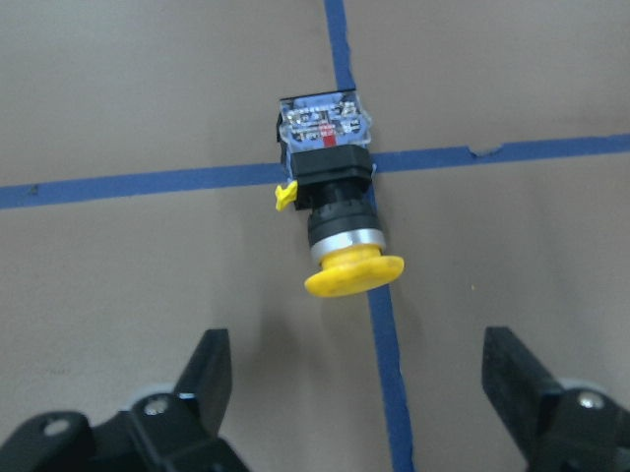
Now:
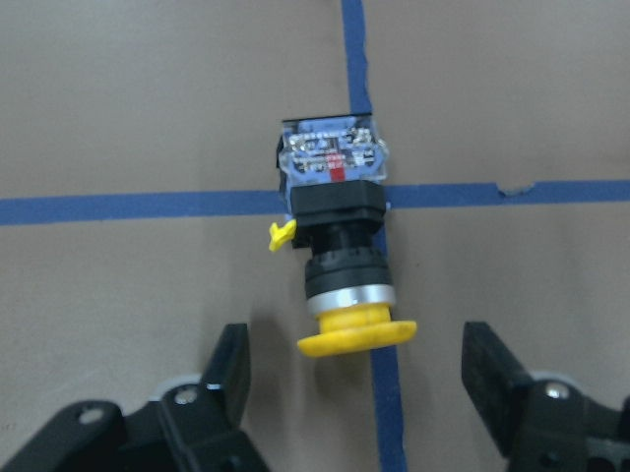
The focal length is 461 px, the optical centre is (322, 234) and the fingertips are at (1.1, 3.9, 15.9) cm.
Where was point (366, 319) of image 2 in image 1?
[360, 256]
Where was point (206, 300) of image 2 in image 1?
[222, 260]
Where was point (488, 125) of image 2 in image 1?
[458, 96]
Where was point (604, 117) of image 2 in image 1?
[560, 84]
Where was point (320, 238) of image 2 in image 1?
[318, 196]
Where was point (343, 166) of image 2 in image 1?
[333, 134]
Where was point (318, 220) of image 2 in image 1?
[315, 180]
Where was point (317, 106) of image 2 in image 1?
[308, 86]
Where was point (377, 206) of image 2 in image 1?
[365, 166]
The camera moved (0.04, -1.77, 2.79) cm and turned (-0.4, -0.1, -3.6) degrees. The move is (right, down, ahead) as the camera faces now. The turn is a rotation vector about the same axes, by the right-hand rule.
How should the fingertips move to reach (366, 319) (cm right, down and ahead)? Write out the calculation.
Same point in image 1: (360, 256)
Lens distortion: small
With the camera's turn undone = (360, 256) rotated by (0.4, 0.1, 3.6) degrees = (359, 255)
Shift in y = 255 - 319 = -64 px
Pixels from centre = 255 - 234 = 21 px
Depth = (focal length × move down - pixels from centre × move ahead) / shift = (461 × (-1.77) - 21 × 2.79) / (-64) = (-815.97 - 58.59) / (-64) = -874.56 / (-64) = 13.7 cm
Right of the camera = (x - centre x) × depth / focal length = (366 - 322) × 13.7 / 461 = 1.3 cm
Down from the camera = (y - centre y) × depth / focal length = (319 - 234) × 13.7 / 461 = 2.5 cm
Offset = (right, down, depth) - fingertips = (1.3, 2.5, 13.7) - (1.1, 3.9, 15.9) = (0.2, -1.4, -2.2) cm
Would closing now pinch that exact spot? maybe
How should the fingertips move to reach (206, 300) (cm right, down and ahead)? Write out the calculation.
Same point in image 1: (222, 260)
Lens distortion: small
With the camera's turn undone = (222, 260) rotated by (0.4, 0.1, 3.6) degrees = (222, 250)
Shift in y = 250 - 300 = -50 px
Pixels from centre = 250 - 234 = 16 px
Depth = (focal length × move down - pixels from centre × move ahead) / shift = (461 × (-1.77) - 16 × 2.79) / (-50) = (-815.97 - 44.64) / (-50) = -860.61 / (-50) = 17.2 cm
Right of the camera = (x - centre x) × depth / focal length = (206 - 322) × 17.2 / 461 = -4.3 cm
Down from the camera = (y - centre y) × depth / focal length = (300 - 234) × 17.2 / 461 = 2.5 cm
Offset = (right, down, depth) - fingertips = (-4.3, 2.5, 17.2) - (1.1, 3.9, 15.9) = (-5.4, -1.4, 1.3) cm
Would closing now pinch that exact spot? no
